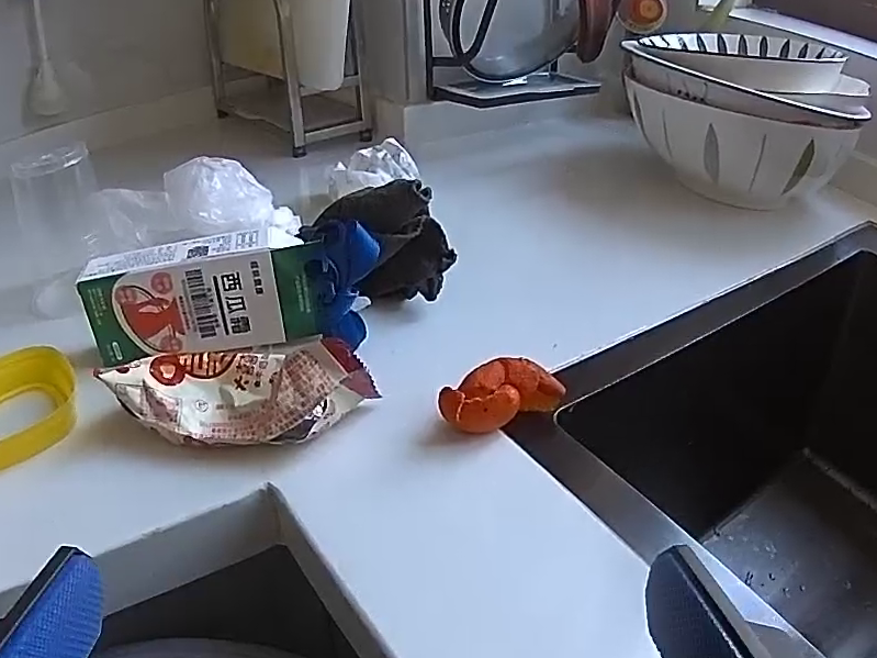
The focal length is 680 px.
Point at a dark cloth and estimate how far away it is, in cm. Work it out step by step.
Position in the image: (416, 255)
Edges: (365, 189), (411, 297)
Size in pixels = √((411 - 365)² + (297 - 189)²) = 117 px
Real size ≈ 6.1 cm
Depth = focal length × real size / size in pixels = 680 × 6.1 / 117 = 35.5 cm
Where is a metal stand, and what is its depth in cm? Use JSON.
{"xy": [330, 126], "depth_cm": 58.7}
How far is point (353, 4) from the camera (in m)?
0.54
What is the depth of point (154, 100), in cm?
69.1
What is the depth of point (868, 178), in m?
0.48
